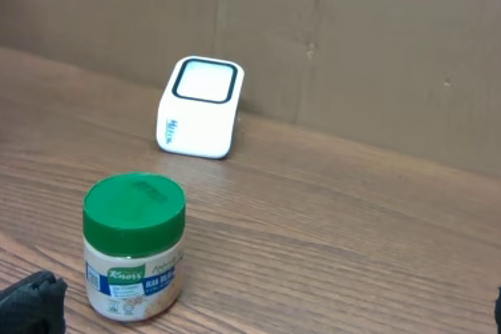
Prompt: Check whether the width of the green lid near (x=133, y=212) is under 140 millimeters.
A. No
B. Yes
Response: B

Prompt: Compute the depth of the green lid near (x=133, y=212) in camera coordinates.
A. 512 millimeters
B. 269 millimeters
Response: B

